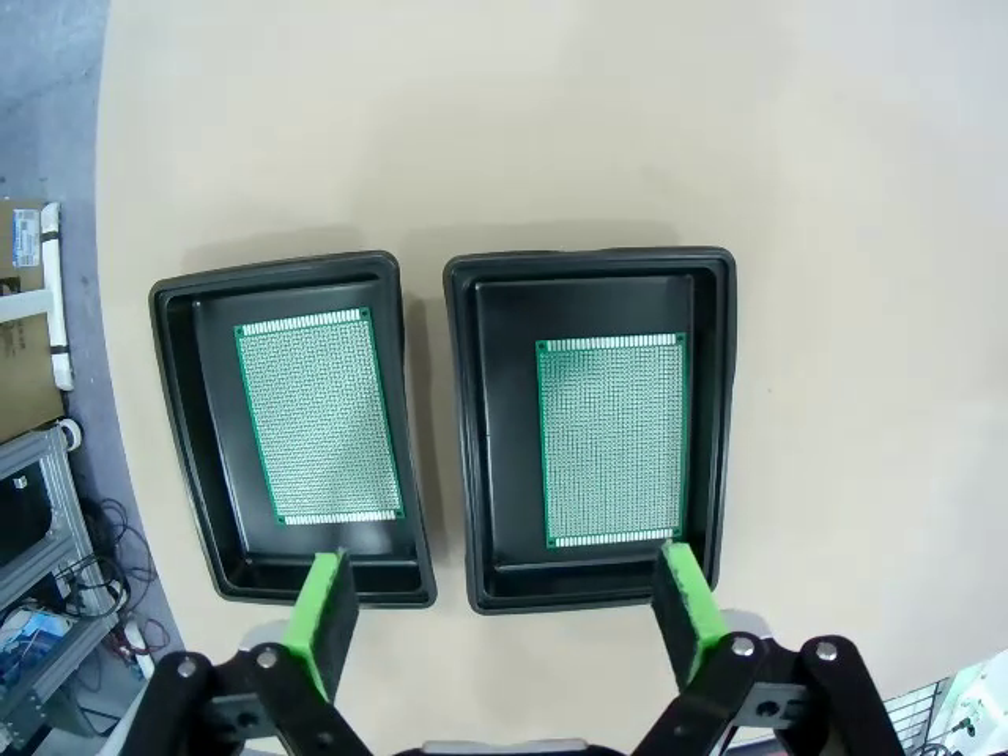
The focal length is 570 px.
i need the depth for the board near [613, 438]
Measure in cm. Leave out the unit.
30
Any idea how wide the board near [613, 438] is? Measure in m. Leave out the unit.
0.08
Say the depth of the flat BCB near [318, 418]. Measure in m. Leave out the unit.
0.30
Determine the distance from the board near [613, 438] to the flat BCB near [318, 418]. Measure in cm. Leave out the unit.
16
